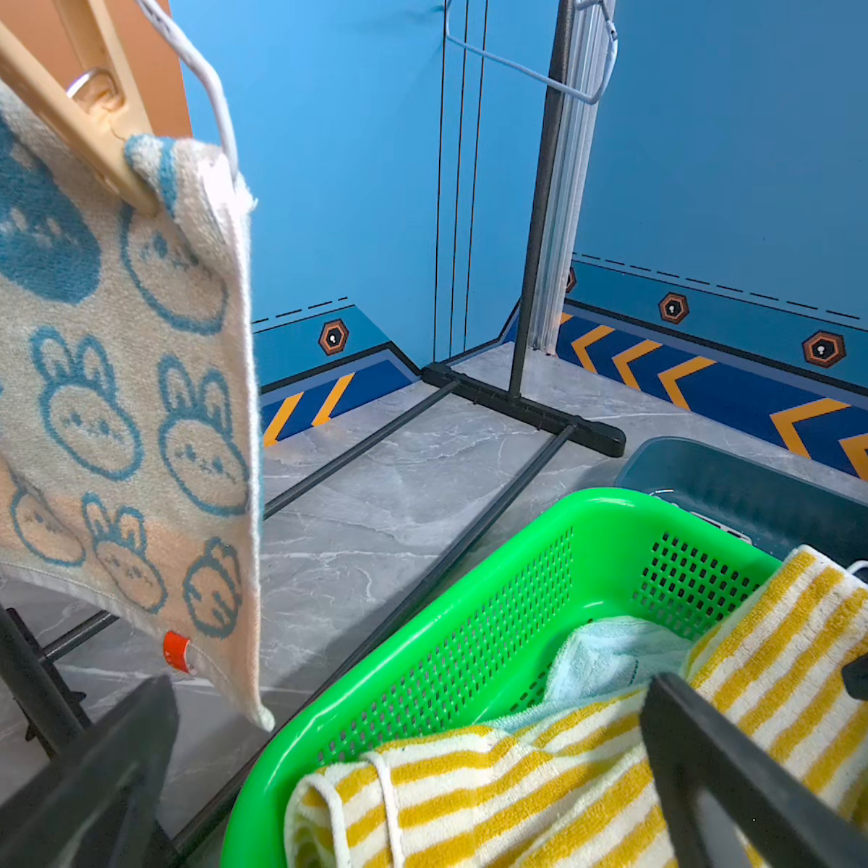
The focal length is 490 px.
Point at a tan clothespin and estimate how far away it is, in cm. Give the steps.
Pixel: (93, 113)
Endpoints: (39, 116), (119, 39)
Apparent size = sqrt((119 - 39)**2 + (116 - 39)**2) = 111 px
Real size ~ 2.6 cm
Distance from the camera = focal length * real size / apparent size = 490 * 2.6 / 111 = 11.5 cm
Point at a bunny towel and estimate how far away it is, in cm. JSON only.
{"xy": [35, 320], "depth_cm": 18.5}
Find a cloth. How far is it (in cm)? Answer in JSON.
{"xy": [542, 793], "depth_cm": 25.4}
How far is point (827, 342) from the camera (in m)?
0.641
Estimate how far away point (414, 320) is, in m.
0.731
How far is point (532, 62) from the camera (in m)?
0.702
